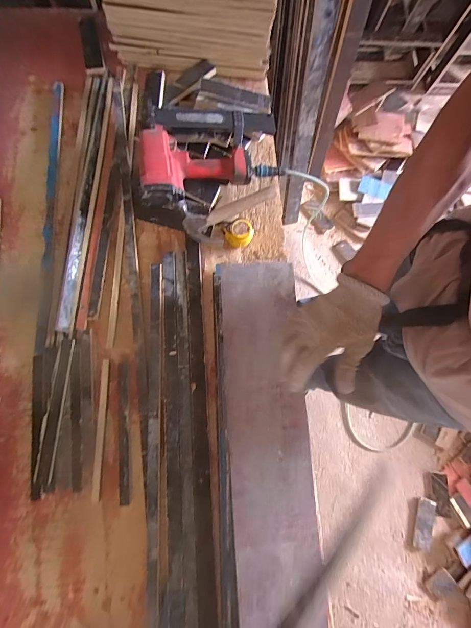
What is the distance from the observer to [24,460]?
629 mm

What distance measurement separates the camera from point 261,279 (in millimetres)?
620

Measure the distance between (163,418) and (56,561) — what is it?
1.127 ft

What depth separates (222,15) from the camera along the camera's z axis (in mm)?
696

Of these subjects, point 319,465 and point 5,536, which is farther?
point 319,465

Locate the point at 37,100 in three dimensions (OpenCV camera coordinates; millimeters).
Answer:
(-502, -543, 759)

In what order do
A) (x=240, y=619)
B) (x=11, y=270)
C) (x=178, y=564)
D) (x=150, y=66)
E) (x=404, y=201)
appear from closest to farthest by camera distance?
(x=404, y=201), (x=240, y=619), (x=178, y=564), (x=11, y=270), (x=150, y=66)

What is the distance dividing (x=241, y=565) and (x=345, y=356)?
1.455ft

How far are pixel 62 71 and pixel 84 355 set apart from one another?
72.9 cm

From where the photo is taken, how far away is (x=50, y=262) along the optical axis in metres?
0.70

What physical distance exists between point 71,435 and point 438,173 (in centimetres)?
75.9

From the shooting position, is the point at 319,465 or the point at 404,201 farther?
the point at 319,465

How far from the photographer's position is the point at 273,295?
2.011 feet

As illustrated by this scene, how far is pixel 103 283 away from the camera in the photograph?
695 millimetres

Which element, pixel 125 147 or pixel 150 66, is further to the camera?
pixel 150 66

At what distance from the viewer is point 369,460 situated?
1299 mm

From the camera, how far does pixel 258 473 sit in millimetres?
566

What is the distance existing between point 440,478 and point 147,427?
4.352 feet

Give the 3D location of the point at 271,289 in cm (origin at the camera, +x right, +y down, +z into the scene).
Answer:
(7.4, -5.0, 61.4)

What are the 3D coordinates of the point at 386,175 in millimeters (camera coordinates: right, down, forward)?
(765, -700, 1510)

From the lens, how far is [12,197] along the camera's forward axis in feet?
2.35

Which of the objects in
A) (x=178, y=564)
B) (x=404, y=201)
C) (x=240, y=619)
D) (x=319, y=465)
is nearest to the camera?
(x=404, y=201)

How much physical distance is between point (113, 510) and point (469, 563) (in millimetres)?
1470
